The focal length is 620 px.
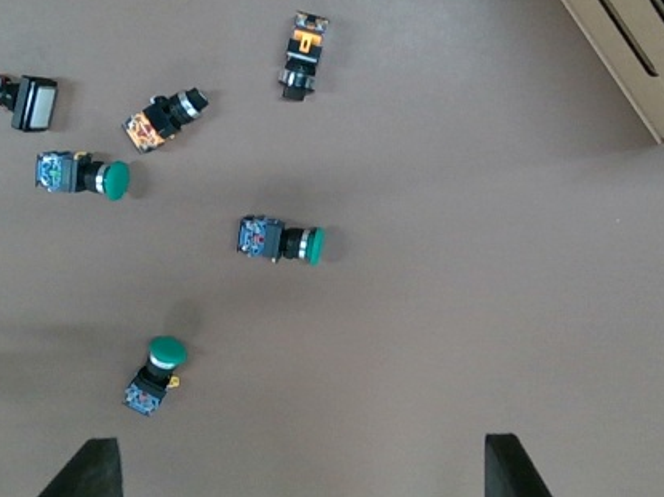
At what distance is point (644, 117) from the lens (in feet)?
1.860

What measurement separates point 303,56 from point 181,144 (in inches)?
5.93

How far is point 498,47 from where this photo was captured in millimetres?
560

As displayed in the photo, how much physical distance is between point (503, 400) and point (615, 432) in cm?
12.6

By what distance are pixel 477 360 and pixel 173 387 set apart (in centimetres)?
32.1

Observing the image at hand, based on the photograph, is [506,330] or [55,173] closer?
[55,173]

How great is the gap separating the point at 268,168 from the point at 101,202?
0.560 ft

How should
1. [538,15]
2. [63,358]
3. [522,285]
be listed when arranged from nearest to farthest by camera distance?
[538,15]
[522,285]
[63,358]

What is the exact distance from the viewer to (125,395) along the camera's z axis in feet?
2.208

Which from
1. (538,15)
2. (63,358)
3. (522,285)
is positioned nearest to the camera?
(538,15)

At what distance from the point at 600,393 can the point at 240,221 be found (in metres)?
0.413

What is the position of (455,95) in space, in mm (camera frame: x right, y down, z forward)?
(116, -144, 573)

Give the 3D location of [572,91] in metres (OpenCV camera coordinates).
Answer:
(0.225, -0.147, 0.567)

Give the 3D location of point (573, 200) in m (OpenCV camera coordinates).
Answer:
(0.235, -0.047, 0.594)

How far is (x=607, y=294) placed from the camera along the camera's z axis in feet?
2.026

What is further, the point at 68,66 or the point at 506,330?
the point at 506,330

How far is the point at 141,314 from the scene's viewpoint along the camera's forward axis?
0.647 meters

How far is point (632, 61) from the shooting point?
503 millimetres

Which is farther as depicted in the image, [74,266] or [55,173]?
[74,266]

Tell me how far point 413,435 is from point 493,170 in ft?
0.966

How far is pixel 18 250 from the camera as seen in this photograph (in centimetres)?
63.5

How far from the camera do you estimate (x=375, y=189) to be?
0.601 meters

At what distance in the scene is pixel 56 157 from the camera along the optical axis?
0.581 metres
